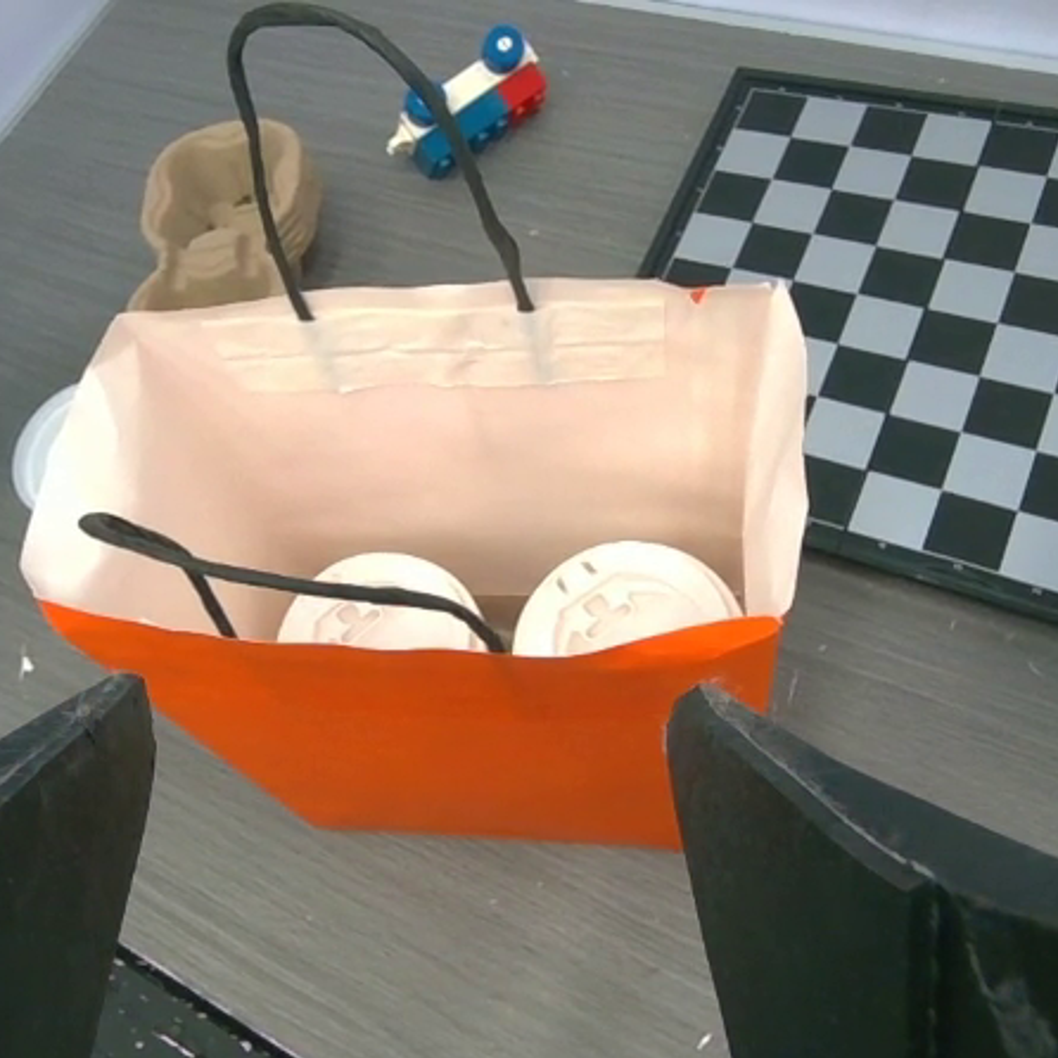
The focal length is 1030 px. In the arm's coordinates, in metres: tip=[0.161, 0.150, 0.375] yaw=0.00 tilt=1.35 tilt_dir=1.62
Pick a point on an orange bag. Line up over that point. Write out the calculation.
Orange bag: at (432, 741)
Spot straight below the gripper: (599, 974)
Gap right in the picture ≈ -0.037 m
Gap up in the picture ≈ 0.055 m
Picture right, in the arm's axes = (cos(yaw), sin(yaw)) = (cos(0.00), sin(0.00)) = (1.000, 0.000)
Picture up, in the arm's axes = (-sin(yaw), cos(yaw)) = (0.000, 1.000)
Move = gap right × picture right + gap up × picture up = -0.037 × (1.000, 0.000) + 0.055 × (0.000, 1.000) = (-0.037, 0.055) m
New position = tip + move = (0.161, 0.150) + (-0.037, 0.055) = (0.124, 0.205) m
Length of the move = √((-0.037)² + 0.055²) = 0.066 m
Lined up before moving (within 0.02 m)? 0.066 ≥ 0.02, so no
